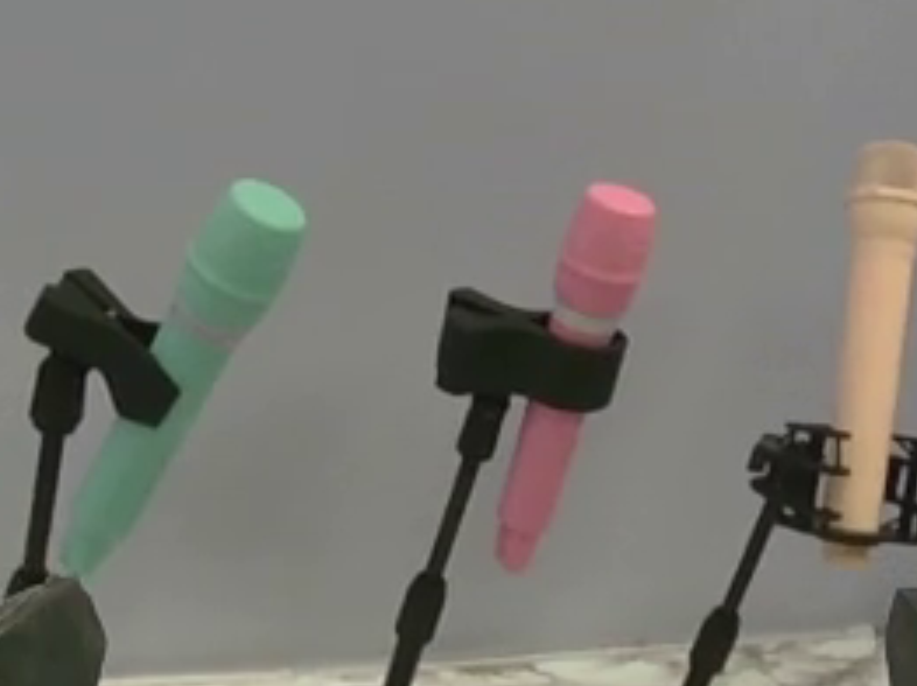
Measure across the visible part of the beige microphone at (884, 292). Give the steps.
Physical size ≈ 21.2 cm
Endpoints: (870, 530), (894, 143)
Size in the image = √((894 − 870)² + (530 − 143)²) = 388 px
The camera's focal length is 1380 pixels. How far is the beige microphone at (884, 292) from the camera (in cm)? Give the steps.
Depth = focal length × physical size ÷ size in the image = 1380 × 21.2 ÷ 388 = 75.4 cm
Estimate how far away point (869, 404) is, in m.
0.740
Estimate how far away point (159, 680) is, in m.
0.889
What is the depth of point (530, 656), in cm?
102.5
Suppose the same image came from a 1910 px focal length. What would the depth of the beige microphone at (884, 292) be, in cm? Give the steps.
Depth = focal length × physical size ÷ size in the image = 1910 × 21.2 ÷ 388 = 104.4 cm
